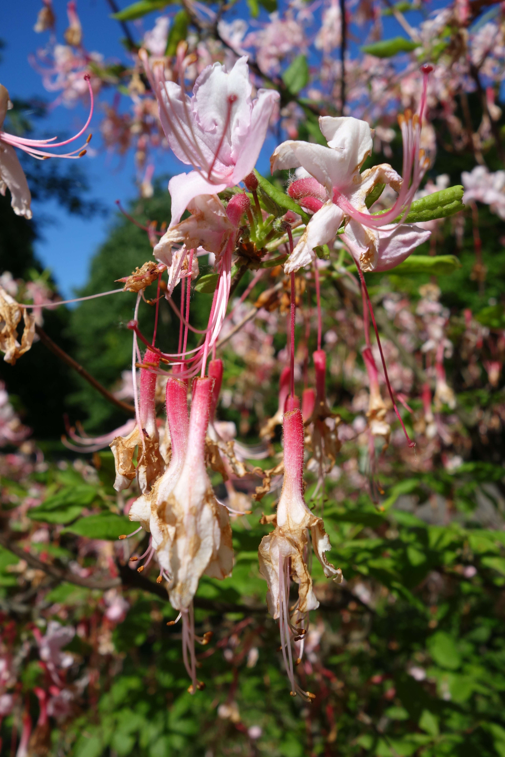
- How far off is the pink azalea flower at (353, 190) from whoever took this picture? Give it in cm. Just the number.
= 12.7
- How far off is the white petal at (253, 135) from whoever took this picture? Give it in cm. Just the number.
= 11.3
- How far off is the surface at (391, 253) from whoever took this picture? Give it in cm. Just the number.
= 12.6
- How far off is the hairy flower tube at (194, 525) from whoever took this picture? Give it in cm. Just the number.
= 10.6
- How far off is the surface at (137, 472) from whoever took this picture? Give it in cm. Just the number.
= 13.5
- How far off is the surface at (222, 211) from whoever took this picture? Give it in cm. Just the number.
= 12.1
